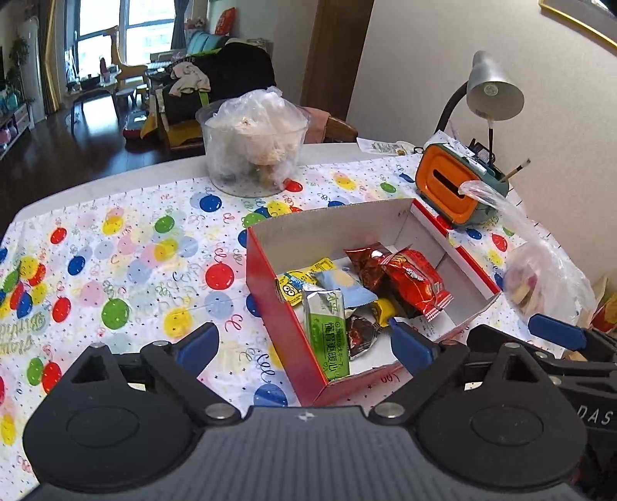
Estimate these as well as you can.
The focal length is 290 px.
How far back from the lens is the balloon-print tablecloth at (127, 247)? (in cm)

41.8 centimeters.

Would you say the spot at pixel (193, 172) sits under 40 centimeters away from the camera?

No.

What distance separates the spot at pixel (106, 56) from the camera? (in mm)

2679 millimeters.

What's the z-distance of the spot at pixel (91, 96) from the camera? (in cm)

217.1 centimeters.

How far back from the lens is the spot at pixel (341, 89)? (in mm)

2217 millimeters.

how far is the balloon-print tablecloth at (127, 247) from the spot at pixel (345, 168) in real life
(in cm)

52.2 centimeters.

